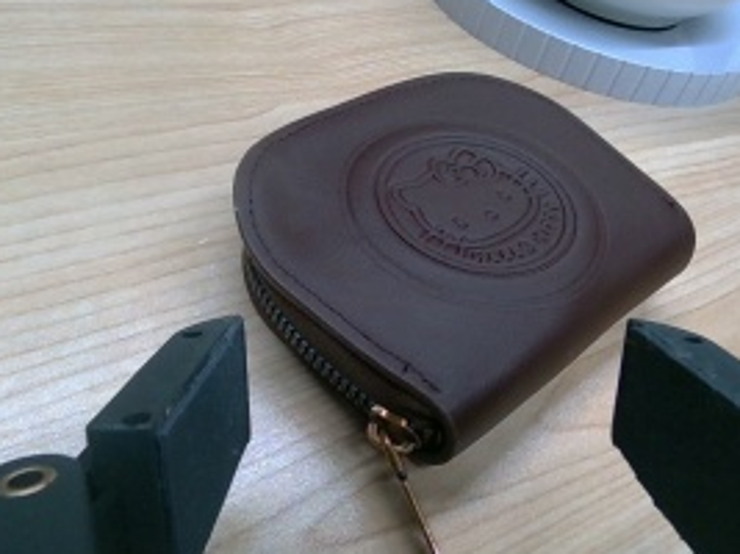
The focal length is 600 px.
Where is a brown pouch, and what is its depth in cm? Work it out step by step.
Location: (461, 234)
Edge pixels: (341, 106), (561, 370)
Span in the image = √((561 - 341)² + (370 - 106)²) = 344 px
True span ≈ 8.3 cm
Distance from the camera = focal length × true span / span in the image = 600 × 8.3 / 344 = 14.5 cm
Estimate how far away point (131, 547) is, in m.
0.07
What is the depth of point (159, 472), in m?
0.07
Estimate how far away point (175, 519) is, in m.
0.07
